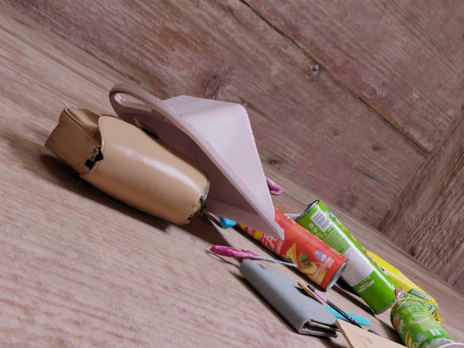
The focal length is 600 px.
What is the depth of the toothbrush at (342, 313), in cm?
84.9
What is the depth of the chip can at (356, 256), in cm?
111.7
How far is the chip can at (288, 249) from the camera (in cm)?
106.6
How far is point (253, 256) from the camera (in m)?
0.84
